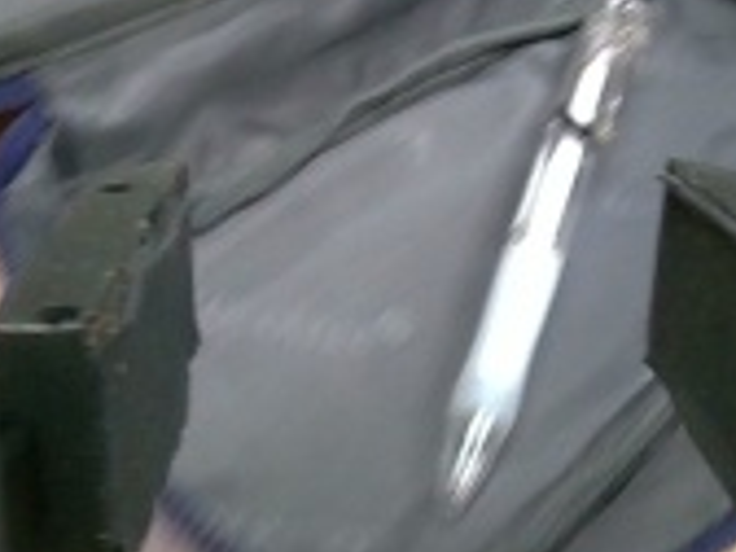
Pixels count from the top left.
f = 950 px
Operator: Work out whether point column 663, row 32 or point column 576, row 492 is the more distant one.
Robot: Point column 663, row 32, it's more distant.
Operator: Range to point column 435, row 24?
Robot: About 8.8 inches from the camera.
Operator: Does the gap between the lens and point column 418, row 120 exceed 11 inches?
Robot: No.
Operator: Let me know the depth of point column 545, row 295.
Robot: Roughly 7.7 inches from the viewpoint.
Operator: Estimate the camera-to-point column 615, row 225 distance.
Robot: Estimated at 8.4 inches.
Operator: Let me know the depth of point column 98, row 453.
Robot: Point column 98, row 453 sits about 2.9 inches away.
